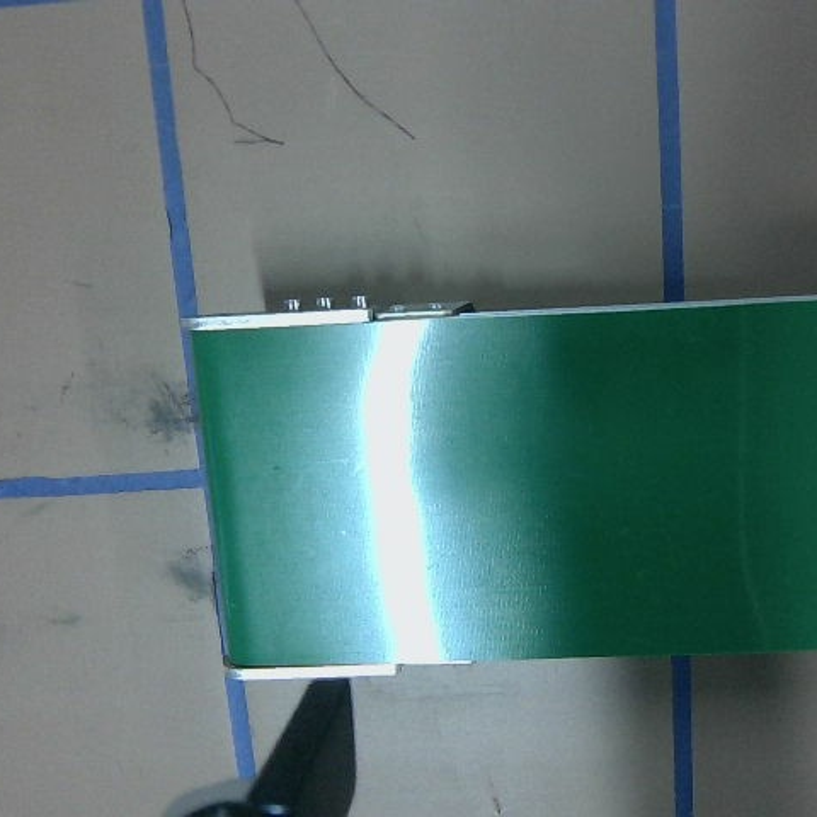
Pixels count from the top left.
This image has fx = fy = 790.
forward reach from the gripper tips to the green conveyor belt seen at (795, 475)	17.3 cm
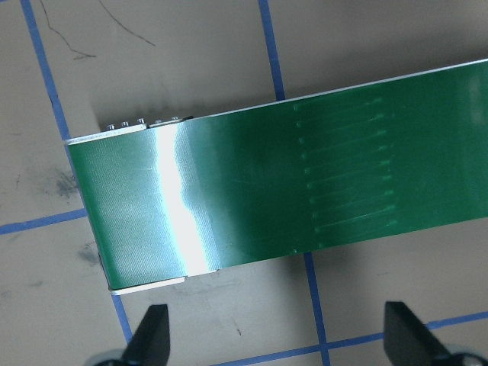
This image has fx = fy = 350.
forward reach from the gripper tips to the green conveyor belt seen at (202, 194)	18.6 cm
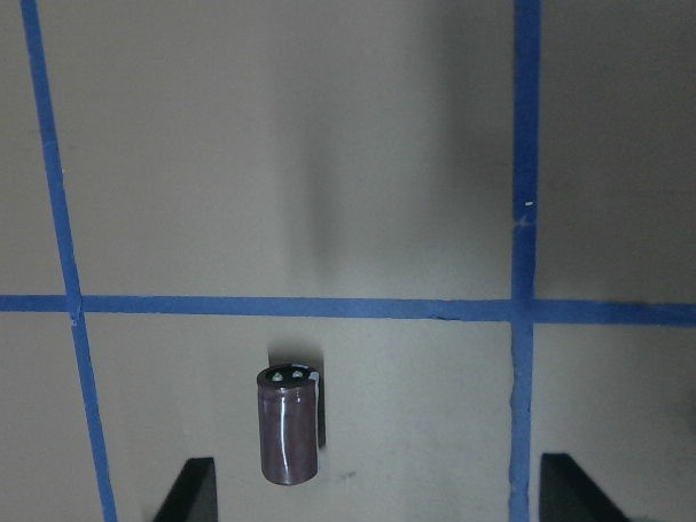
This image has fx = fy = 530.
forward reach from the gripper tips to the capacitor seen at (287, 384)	8.5 cm
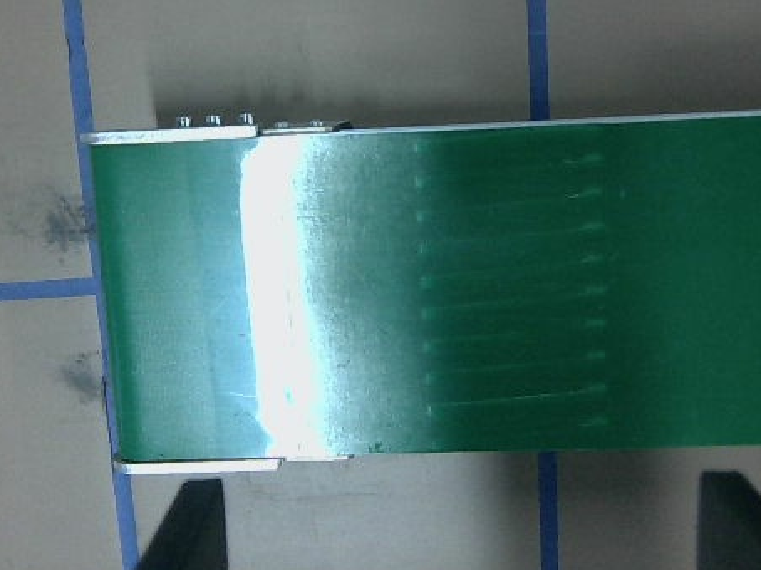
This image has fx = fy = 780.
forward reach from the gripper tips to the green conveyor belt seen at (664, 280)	18.9 cm
